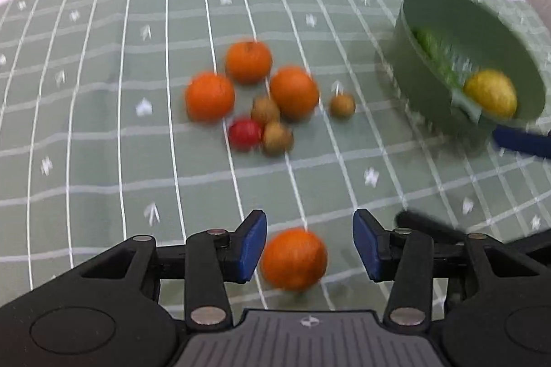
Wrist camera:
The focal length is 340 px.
1. depth from camera for the green colander at (x=465, y=37)
In millimetres, please.
404 millimetres.
2. For my lab report, what is the width of the bumpy orange at (x=293, y=90), in millimetres?
37 millimetres.
3. How far does the bumpy orange at (x=293, y=90) sit from the green colander at (x=465, y=37), in millimetres?
269 millimetres.
